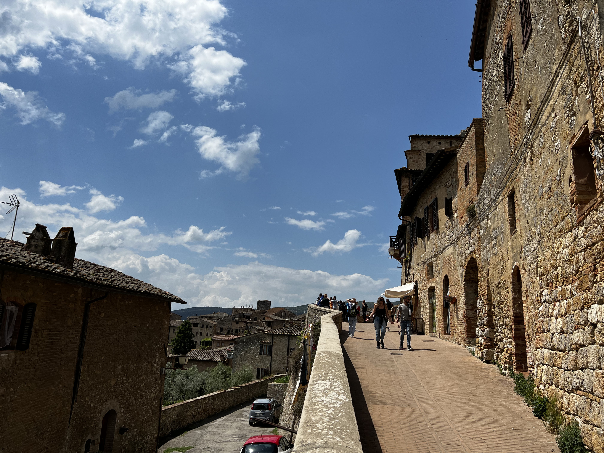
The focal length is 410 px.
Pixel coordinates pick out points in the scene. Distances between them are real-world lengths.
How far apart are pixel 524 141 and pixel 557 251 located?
3.20 m

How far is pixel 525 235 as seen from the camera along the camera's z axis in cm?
844

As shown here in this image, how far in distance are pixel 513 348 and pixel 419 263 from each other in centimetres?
1375

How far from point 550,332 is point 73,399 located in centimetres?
1228

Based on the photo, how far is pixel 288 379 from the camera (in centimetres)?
3291

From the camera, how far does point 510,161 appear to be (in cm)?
996

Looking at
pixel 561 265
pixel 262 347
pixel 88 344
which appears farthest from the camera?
pixel 262 347

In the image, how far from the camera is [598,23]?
5074 millimetres

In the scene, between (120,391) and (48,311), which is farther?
(120,391)

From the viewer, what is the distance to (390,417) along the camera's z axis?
234 inches

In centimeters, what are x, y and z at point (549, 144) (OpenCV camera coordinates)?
(427, -142, 698)

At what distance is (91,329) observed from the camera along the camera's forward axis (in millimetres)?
12516

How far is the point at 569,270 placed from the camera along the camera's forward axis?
19.3ft

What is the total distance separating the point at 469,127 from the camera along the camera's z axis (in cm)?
1406

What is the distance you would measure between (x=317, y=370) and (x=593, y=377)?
3482 millimetres

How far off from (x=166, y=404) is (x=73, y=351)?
1658 cm

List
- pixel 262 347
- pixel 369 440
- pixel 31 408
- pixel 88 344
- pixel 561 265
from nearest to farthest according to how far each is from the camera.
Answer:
pixel 369 440
pixel 561 265
pixel 31 408
pixel 88 344
pixel 262 347

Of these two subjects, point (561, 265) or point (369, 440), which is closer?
point (369, 440)

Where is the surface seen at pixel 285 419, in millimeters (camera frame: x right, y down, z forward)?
(-719, 8562, 17953)

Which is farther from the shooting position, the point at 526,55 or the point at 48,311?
the point at 48,311

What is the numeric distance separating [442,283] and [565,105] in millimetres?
12470

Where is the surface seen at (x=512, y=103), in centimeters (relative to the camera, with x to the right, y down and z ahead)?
(509, -297, 980)

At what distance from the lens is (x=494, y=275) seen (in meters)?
11.2
